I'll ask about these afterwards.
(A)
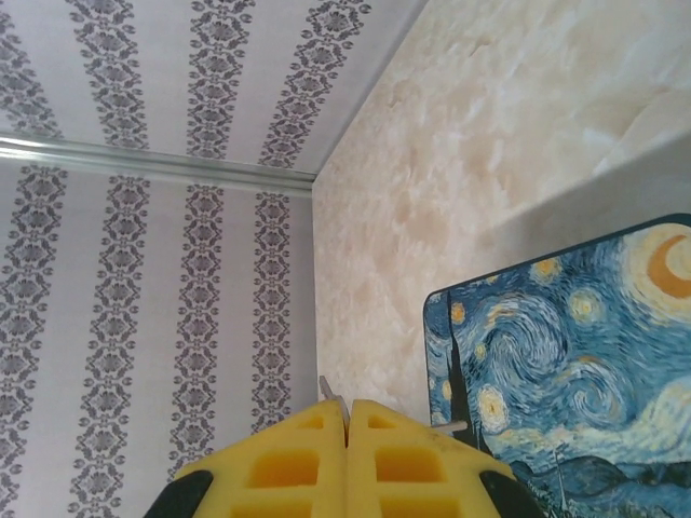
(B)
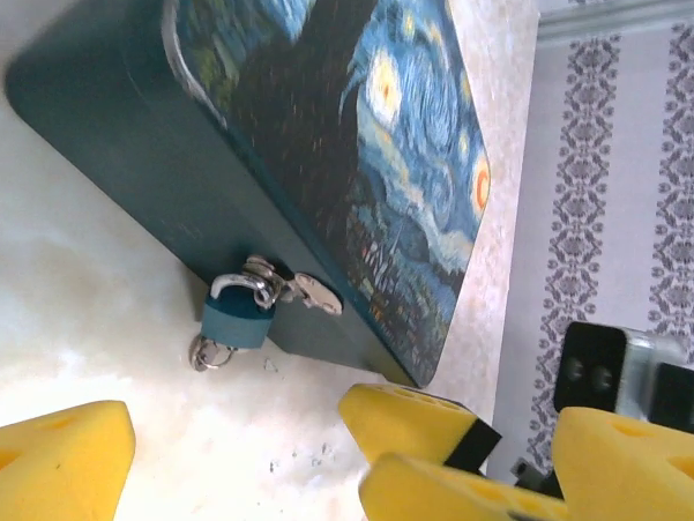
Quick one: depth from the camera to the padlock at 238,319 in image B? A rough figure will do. Around 158 millimeters
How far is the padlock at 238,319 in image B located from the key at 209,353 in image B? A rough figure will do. Around 37 millimeters
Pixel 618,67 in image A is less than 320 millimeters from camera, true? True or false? True
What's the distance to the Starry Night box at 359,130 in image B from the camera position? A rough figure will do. Around 132 millimeters
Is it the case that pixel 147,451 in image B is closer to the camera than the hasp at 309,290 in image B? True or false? False
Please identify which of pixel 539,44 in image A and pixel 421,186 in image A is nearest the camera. Pixel 539,44 in image A
